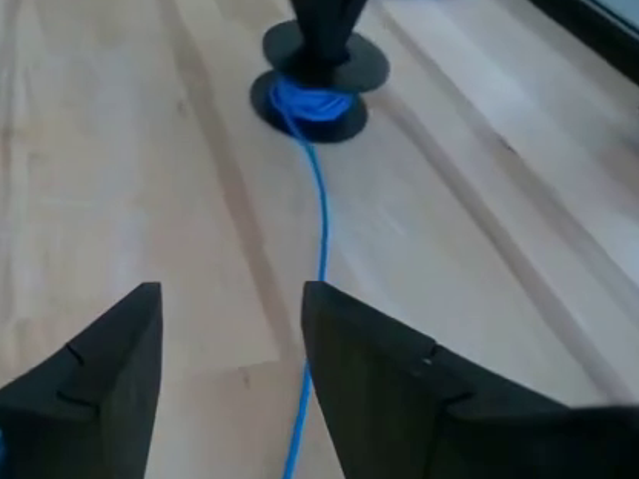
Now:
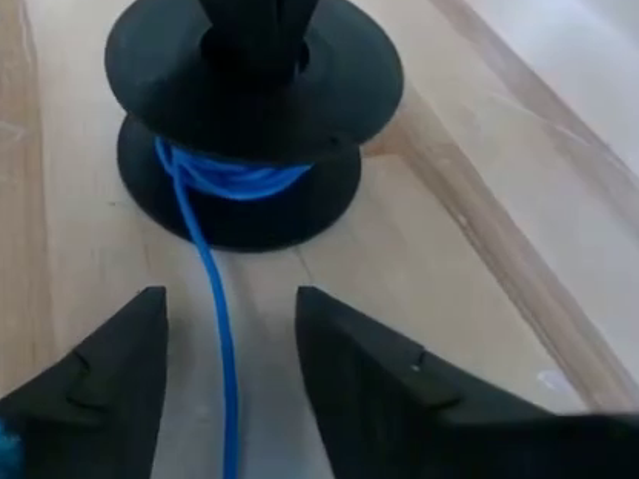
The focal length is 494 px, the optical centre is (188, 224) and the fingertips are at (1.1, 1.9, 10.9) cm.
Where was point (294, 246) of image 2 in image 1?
[342, 142]
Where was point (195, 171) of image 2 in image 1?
[294, 105]
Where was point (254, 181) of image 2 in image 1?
[323, 112]
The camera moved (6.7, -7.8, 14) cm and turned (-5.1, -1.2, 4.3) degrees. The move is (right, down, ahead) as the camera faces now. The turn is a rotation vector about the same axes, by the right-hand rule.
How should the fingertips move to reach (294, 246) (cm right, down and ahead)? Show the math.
Match in image 1: (342, 142)
Lens distortion: small
Without the rotation = (342, 142) rotated by (5.1, 1.2, -4.3) degrees = (348, 83)
Disparity in y = 83 - 246 = -163 px
Pixels from centre = 83 - 224 = -141 px
Depth = (focal length * move down - pixels from centre * move ahead) / disparity = (494 * (-7.8) - (-141) * 14) / (-163) = (-3853.2 - (-1974)) / (-163) = -1879.2 / (-163) = 11.5 cm
Right of the camera = (x - centre x) * depth / focal length = (294 - 188) * 11.5 / 494 = 2.5 cm
Down from the camera = (y - centre y) * depth / focal length = (246 - 224) * 11.5 / 494 = 0.5 cm
Offset = (right, down, depth) - fingertips = (2.5, 0.5, 11.5) - (1.1, 1.9, 10.9) = (1.4, -1.4, 0.6) cm
Would closing now pinch that exact spot? maybe
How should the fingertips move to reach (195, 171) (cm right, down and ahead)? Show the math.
Match in image 1: (294, 105)
Lens distortion: small
Without the rotation = (294, 105) rotated by (5.1, 1.2, -4.3) degrees = (297, 48)
Disparity in y = 48 - 171 = -123 px
Pixels from centre = 48 - 224 = -176 px
Depth = (focal length * move down - pixels from centre * move ahead) / disparity = (494 * (-7.8) - (-176) * 14) / (-123) = (-3853.2 - (-2464)) / (-123) = -1389.2 / (-123) = 11.3 cm
Right of the camera = (x - centre x) * depth / focal length = (195 - 188) * 11.3 / 494 = 0.2 cm
Down from the camera = (y - centre y) * depth / focal length = (171 - 224) * 11.3 / 494 = -1.2 cm
Offset = (right, down, depth) - fingertips = (0.2, -1.2, 11.3) - (1.1, 1.9, 10.9) = (-0.9, -3.1, 0.4) cm
Would closing now pinch that exact spot? no
